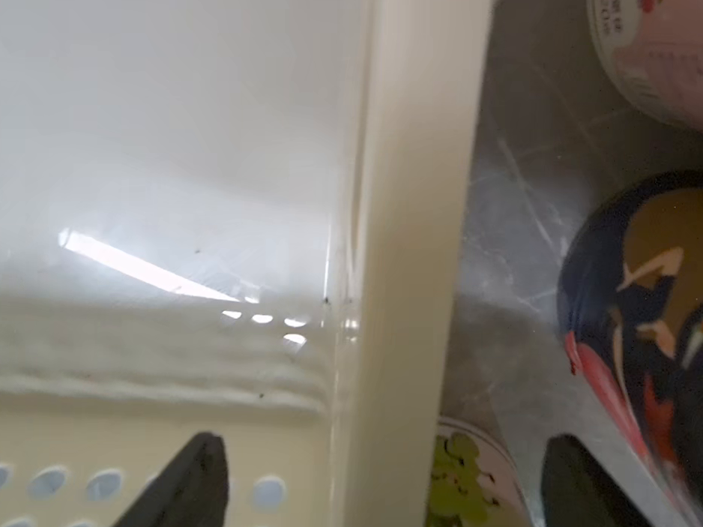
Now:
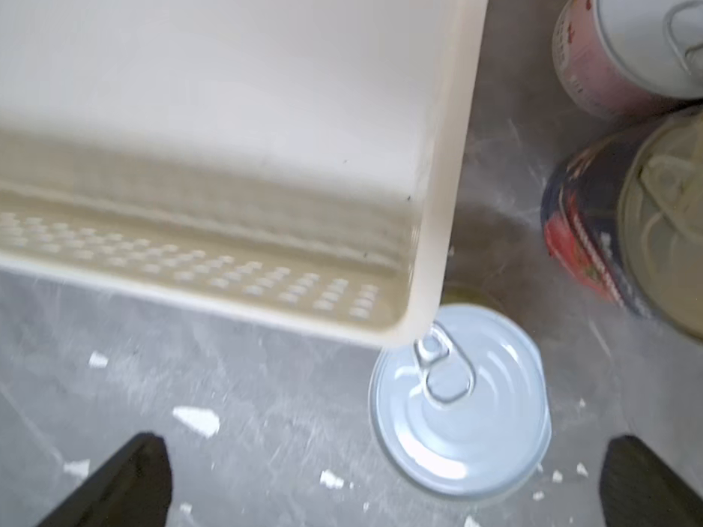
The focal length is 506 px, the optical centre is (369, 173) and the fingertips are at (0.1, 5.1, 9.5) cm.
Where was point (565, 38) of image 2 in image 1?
out of view
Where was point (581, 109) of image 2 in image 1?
[642, 114]
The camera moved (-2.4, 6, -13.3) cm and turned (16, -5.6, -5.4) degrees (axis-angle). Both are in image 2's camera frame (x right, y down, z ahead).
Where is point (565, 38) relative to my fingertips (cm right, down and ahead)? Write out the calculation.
In image 1: out of view, so can't triangulate
Depth ≈ 23.8 cm
Right of the camera ≈ 9.2 cm
Down from the camera ≈ -5.9 cm
Offset = (right, down, depth) - fingertips = (9.2, -5.9, 23.8) - (0.1, 5.1, 9.5) = (9.1, -11.0, 14.3) cm
If I closed now, would that point be between the fingertips? no
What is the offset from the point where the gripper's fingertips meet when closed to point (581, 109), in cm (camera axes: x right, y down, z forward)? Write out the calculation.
In image 1: (642, 114)
Lens distortion: small
Without the rotation = (642, 114) rotated by (-16, 5.6, 5.4) degrees = (712, 288)
Parallax in y = 288 - 109 = 179 px
Pixels from centre = 288 - 173 = 115 px
Depth = (focal length × move down - pixels from centre × move ahead) / parallax = (506 × 6 - 115 × (-13.3)) / 179 = (3036 - (-1529.5)) / 179 = 4565.5 / 179 = 25.5 cm
Right of the camera ≈ 10.7 cm
Down from the camera ≈ -3.0 cm
Offset = (right, down, depth) - fingertips = (10.7, -3.0, 25.5) - (0.1, 5.1, 9.5) = (10.6, -8.1, 16.0) cm
If I closed now, would that point be between the fingertips? no
